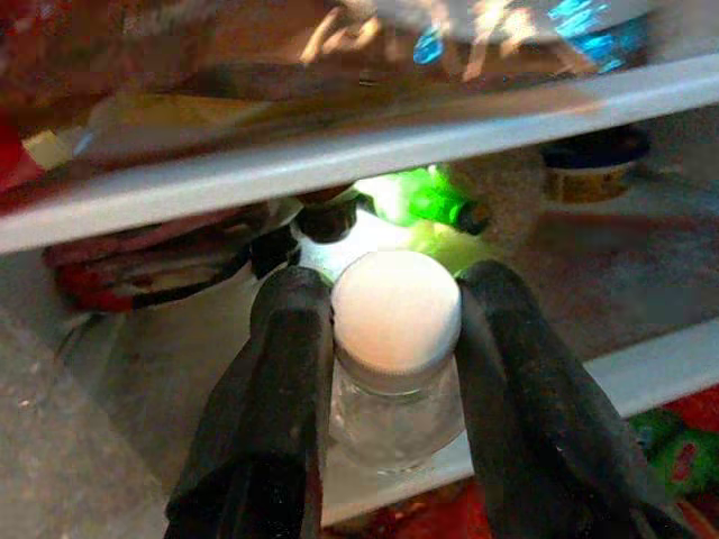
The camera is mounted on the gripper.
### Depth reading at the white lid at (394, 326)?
8.7 cm

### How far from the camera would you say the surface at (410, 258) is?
9.4 cm

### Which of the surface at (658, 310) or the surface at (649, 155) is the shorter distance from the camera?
the surface at (658, 310)

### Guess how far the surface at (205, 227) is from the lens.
38.8 cm

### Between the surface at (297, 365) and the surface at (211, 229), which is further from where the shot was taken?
the surface at (211, 229)

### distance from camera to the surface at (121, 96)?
9.4 cm

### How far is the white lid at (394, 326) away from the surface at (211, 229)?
33.4 cm

